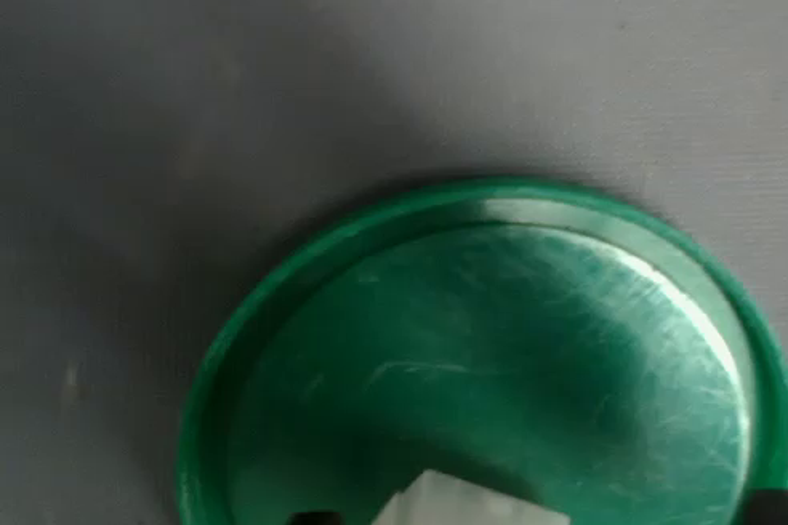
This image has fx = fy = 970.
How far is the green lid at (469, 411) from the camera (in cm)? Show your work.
Physical size ≈ 8.9 cm
Edge pixels: (210, 349), (777, 486)
Apparent size = √((777 − 210)² + (486 − 349)²) = 583 px
Distance from the camera = focal length × physical size ÷ apparent size = 970 × 8.9 ÷ 583 = 14.8 cm
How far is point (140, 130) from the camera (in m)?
0.126
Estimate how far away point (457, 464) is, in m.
0.148
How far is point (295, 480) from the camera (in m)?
0.147
